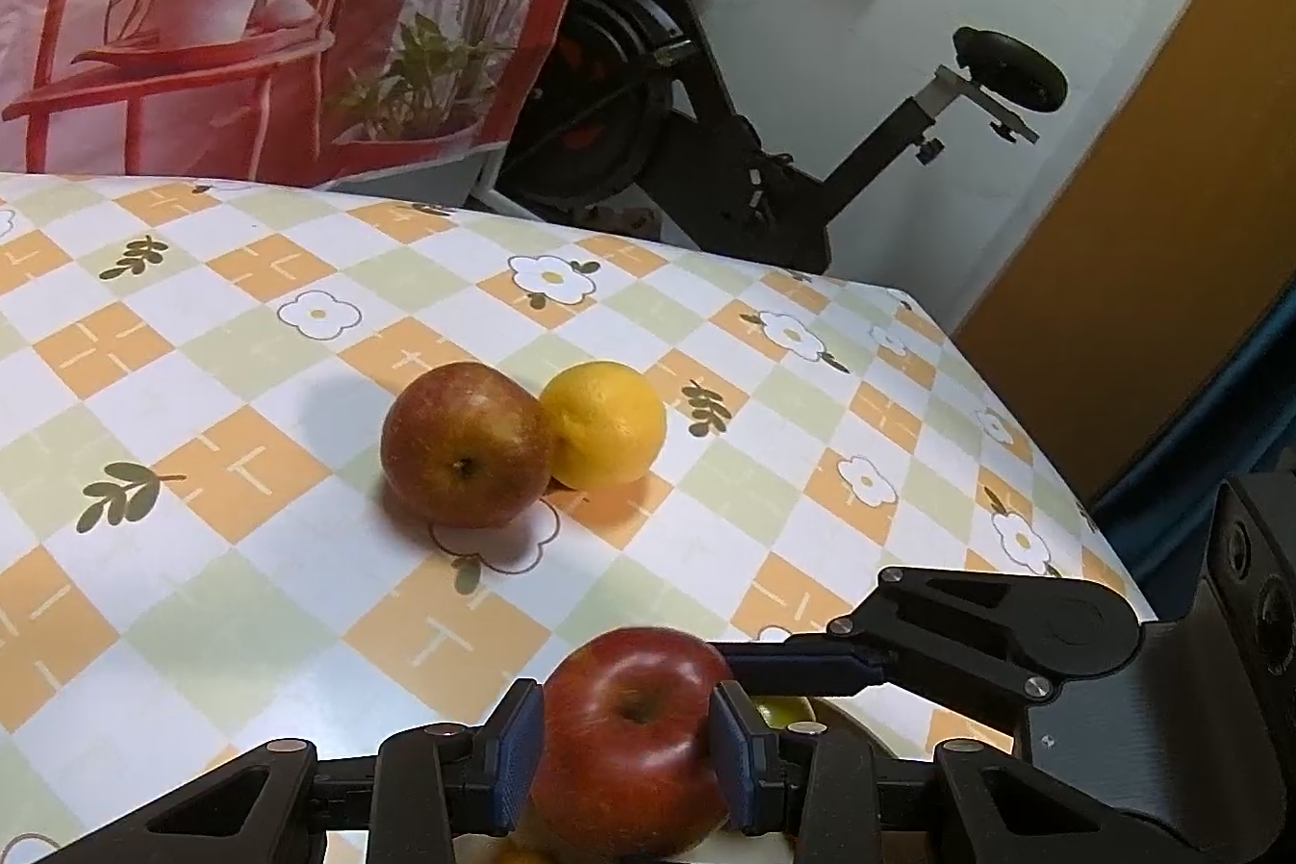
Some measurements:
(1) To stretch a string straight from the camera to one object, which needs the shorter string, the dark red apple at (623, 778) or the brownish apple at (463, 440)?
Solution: the dark red apple
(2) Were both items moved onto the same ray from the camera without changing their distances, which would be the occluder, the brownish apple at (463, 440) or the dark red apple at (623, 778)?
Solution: the dark red apple
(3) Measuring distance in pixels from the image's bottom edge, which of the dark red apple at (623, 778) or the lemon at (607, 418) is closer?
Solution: the dark red apple
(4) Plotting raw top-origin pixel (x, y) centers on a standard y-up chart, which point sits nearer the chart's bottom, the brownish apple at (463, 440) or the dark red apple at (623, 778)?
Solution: the brownish apple
